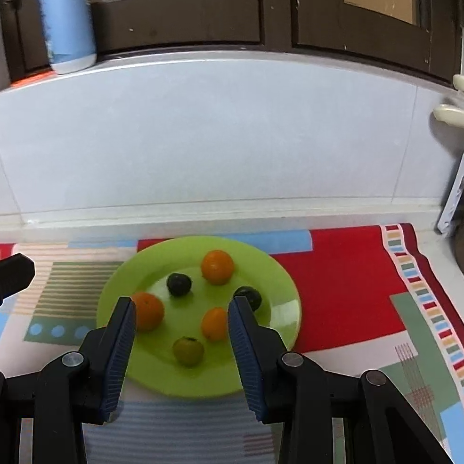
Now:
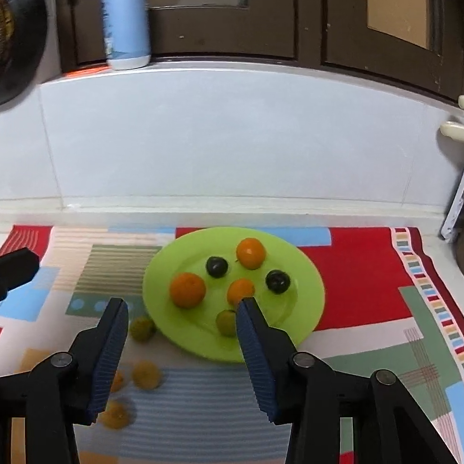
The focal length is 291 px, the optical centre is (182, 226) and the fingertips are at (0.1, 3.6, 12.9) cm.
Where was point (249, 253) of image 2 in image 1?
[215, 268]
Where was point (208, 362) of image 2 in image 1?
[162, 397]
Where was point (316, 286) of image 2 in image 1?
[292, 302]
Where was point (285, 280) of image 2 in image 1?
[255, 298]
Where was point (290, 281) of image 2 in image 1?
[261, 298]
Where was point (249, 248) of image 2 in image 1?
[215, 262]
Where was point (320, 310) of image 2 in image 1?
[296, 331]
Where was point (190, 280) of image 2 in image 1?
[147, 301]
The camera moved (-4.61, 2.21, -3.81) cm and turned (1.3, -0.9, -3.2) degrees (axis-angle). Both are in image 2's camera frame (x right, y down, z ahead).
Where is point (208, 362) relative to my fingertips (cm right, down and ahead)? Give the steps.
In image 1: (162, 397)
Lens distortion: too large to triangulate
Depth by eye ~ 27.0 cm
Right of the camera ~ 2.7 cm
Down from the camera ~ 13.8 cm
Offset = (right, down, depth) - fingertips = (2.7, 13.8, 27.0) - (0.1, 3.6, 12.9) = (2.6, 10.2, 14.1) cm
Is that point where the fingertips would close? no
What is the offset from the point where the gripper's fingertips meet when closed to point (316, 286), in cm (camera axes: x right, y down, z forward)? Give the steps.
In image 1: (292, 302)
Lens distortion: noticeable, but triangulation still works here
Corrected for the turn = (292, 302) rotated by (-1.3, 0.9, 3.2) degrees = (293, 316)
Shift in y = 316 - 286 = 30 px
Pixels from centre = 316 - 226 = 90 px
Depth = (focal length * move down - pixels from centre * move ahead) / shift = (291 * 2.21 - 90 * (-3.81)) / 30 = (643.11 - (-342.9)) / 30 = 986.01 / 30 = 32.9 cm
Right of the camera ~ 16.7 cm
Down from the camera ~ 7.5 cm
Offset = (right, down, depth) - fingertips = (16.7, 7.5, 32.9) - (0.1, 3.6, 12.9) = (16.6, 3.9, 20.0) cm
Is that point where the fingertips would close? no
